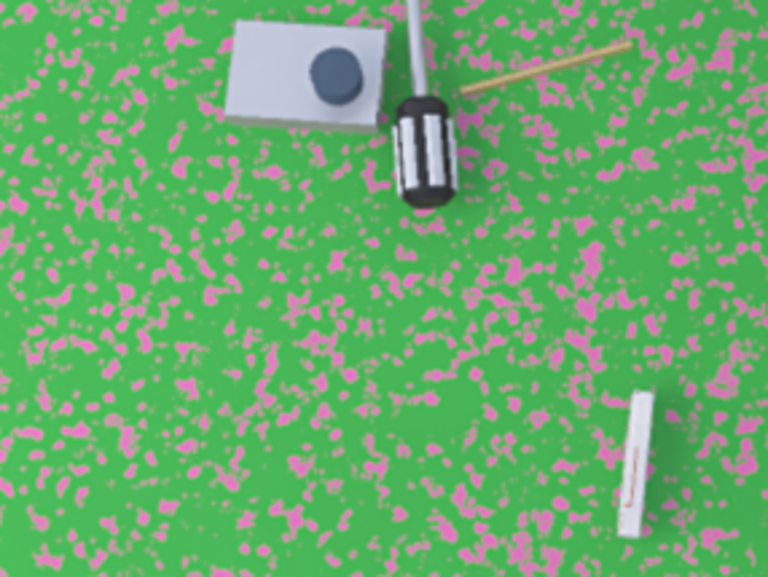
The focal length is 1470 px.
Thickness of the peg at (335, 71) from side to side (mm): 21 millimetres
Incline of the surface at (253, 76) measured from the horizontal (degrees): 0°
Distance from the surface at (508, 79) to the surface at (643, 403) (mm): 146 millimetres
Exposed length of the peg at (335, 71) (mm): 13 millimetres
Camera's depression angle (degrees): 78°
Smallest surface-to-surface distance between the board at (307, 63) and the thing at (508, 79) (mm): 32 millimetres
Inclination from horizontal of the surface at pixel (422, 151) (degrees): 5°
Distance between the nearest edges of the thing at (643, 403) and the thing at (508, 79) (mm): 138 millimetres
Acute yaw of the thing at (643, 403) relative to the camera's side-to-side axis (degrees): 81°
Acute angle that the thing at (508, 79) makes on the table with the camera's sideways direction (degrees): 15°
